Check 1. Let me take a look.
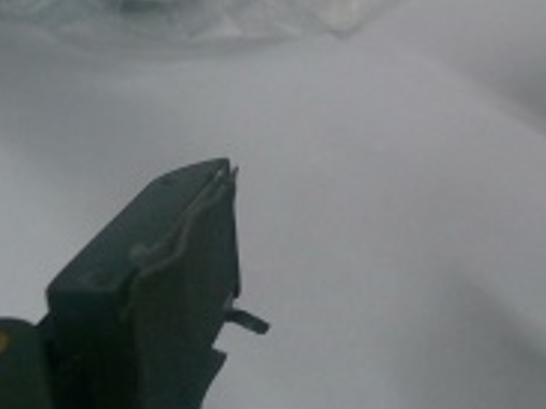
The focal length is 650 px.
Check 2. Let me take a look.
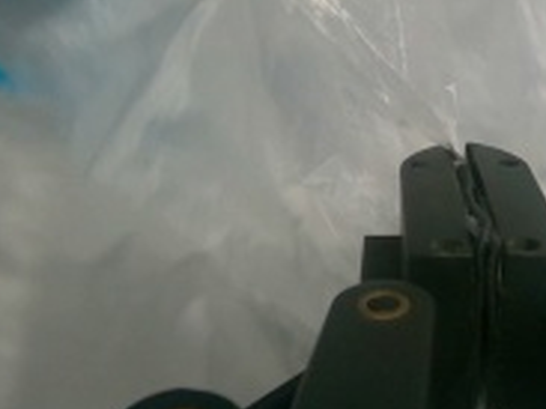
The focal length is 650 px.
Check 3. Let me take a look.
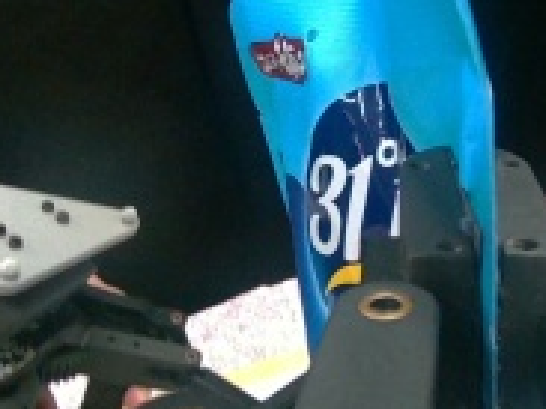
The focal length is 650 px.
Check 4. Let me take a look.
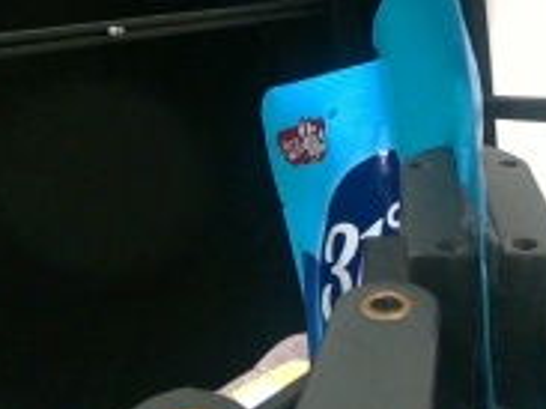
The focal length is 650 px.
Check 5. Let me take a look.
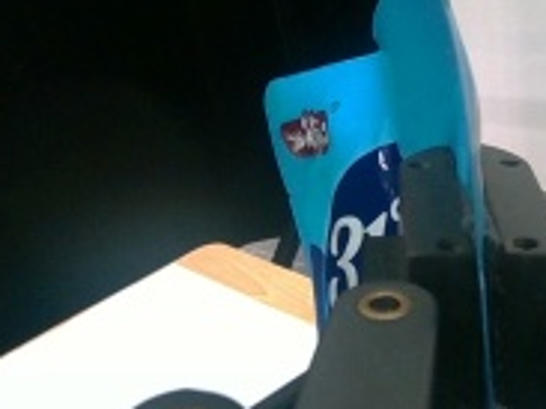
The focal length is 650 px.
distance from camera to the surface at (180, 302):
60.3cm
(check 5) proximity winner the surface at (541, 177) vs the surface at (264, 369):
the surface at (264, 369)
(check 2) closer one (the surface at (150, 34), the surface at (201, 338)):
the surface at (201, 338)
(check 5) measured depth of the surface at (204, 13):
144.3cm
